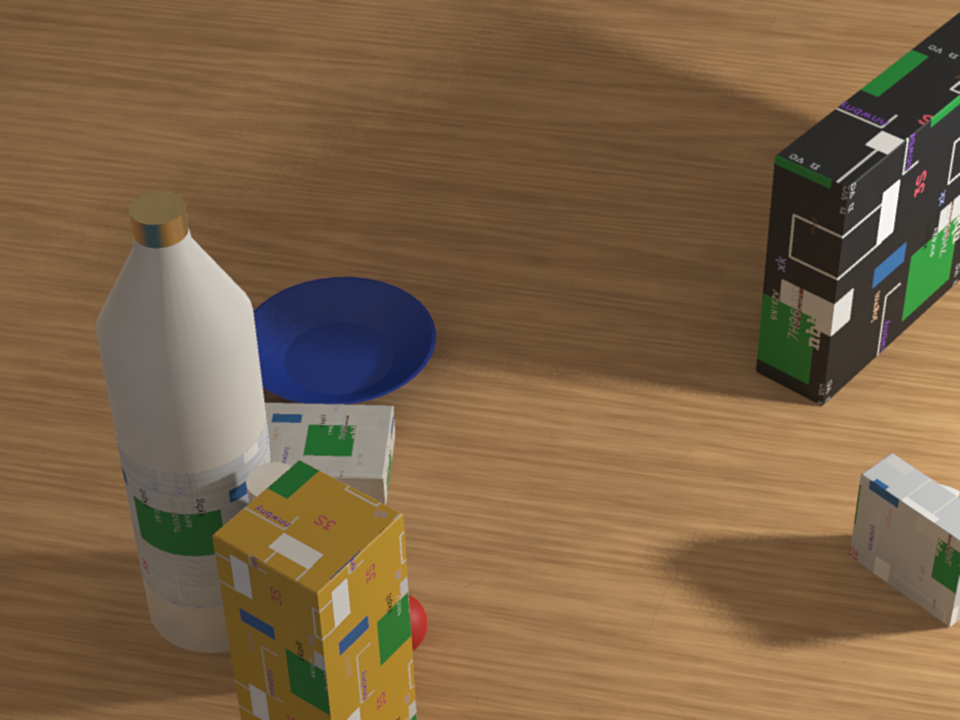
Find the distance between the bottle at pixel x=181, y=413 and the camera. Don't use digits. One hundred fourteen centimetres.
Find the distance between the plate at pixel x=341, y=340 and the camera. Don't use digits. One hundred forty-eight centimetres.
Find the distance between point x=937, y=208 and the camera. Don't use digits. One hundred forty-three centimetres.
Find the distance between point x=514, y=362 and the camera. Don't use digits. One hundred forty-seven centimetres.
